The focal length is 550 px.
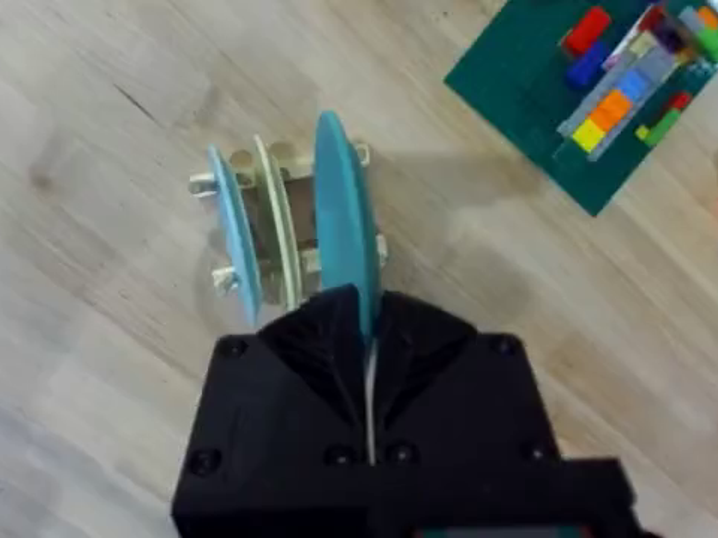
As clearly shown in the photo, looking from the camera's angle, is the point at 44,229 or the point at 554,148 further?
the point at 554,148

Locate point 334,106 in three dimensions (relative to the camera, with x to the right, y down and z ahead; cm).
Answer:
(-1.8, -11.7, 39.4)

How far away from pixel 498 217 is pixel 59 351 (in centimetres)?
34.2

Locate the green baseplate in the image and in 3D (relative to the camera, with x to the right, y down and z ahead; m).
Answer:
(552, 103), at (0.145, -0.124, 0.407)

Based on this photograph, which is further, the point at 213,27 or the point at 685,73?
the point at 685,73

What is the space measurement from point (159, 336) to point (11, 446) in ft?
0.448

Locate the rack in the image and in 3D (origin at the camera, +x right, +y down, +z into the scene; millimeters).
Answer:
(283,224), at (-40, -23, 289)

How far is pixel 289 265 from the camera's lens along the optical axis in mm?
293

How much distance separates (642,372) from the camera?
0.459 meters

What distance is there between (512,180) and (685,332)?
0.203m

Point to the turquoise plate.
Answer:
(341, 202)

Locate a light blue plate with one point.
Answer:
(231, 224)

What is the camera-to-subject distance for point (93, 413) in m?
0.411

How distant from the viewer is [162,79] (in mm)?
378

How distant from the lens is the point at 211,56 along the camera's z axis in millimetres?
379

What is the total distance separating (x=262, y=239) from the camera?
1.232 feet

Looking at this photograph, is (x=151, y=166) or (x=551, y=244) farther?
(x=551, y=244)

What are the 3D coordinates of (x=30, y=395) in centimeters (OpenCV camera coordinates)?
(-24.1, 9.3, 40.4)

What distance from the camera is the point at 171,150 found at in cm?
38.6

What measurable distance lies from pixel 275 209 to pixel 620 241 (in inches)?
11.57

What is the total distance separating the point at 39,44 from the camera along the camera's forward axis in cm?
36.6
